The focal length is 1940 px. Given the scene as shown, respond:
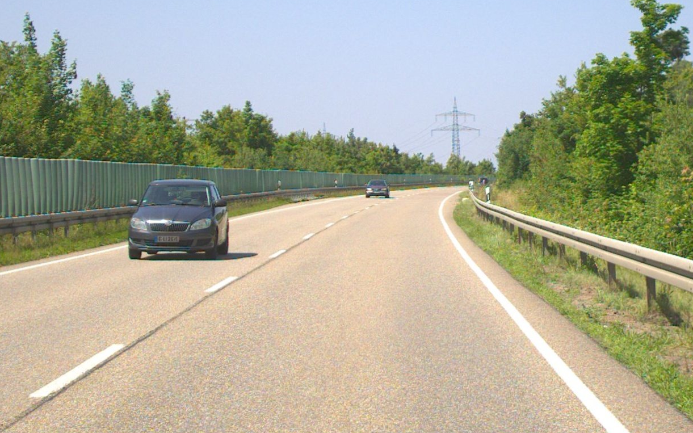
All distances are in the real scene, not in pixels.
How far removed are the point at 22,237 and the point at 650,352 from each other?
959 inches

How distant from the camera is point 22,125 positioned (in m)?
52.9

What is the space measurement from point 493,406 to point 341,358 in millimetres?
3372

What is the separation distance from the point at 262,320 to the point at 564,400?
742 cm

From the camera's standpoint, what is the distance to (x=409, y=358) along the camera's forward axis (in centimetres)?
1634

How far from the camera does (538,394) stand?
1384cm

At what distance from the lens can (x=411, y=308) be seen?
74.2ft

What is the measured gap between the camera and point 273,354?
16.7 m

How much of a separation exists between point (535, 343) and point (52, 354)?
4.49 metres

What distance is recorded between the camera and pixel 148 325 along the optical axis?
764 inches

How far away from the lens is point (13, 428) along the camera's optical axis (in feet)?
38.6

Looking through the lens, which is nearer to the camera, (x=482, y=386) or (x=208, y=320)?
(x=482, y=386)

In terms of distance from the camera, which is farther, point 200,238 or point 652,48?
point 652,48

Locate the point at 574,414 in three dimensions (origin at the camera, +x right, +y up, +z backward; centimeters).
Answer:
(148, -128, -1265)

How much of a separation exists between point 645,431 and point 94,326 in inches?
346

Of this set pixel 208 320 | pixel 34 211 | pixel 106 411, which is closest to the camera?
pixel 106 411

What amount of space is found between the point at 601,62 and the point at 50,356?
4983cm

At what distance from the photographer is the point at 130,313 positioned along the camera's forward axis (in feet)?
69.9

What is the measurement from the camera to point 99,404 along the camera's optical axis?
42.6 ft

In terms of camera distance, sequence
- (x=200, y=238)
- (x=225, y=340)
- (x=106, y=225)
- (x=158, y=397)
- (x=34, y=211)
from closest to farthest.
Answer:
1. (x=158, y=397)
2. (x=225, y=340)
3. (x=200, y=238)
4. (x=34, y=211)
5. (x=106, y=225)

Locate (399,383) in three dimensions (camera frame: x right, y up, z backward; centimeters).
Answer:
(39, -123, -1446)

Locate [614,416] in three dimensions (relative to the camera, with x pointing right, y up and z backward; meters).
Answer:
(1.73, -1.29, -12.53)

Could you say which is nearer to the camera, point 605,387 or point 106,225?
point 605,387
